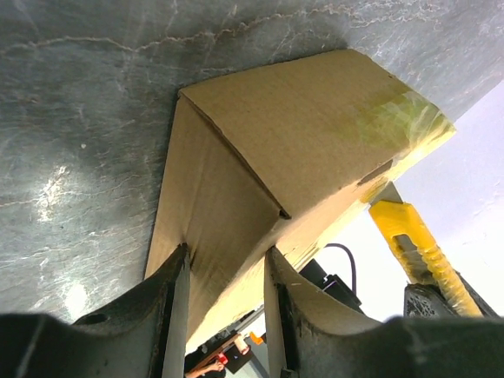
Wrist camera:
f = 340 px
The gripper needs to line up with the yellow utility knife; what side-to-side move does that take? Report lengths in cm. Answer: 8.6 cm to the right, more or less.
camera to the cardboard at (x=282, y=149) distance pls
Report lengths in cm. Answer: The camera is 9.2 cm from the cardboard.
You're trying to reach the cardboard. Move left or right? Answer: The answer is right.
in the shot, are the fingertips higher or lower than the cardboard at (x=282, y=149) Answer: The fingertips are lower in the shot.
